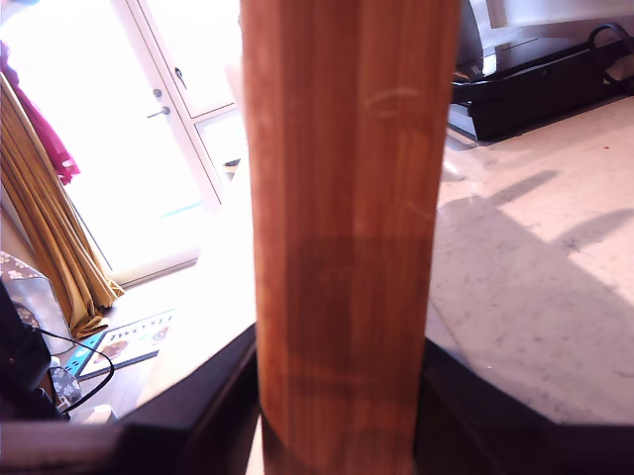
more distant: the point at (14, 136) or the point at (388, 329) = the point at (14, 136)
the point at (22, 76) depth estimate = 241 centimetres
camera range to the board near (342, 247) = 9 centimetres
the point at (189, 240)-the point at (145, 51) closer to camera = the point at (145, 51)
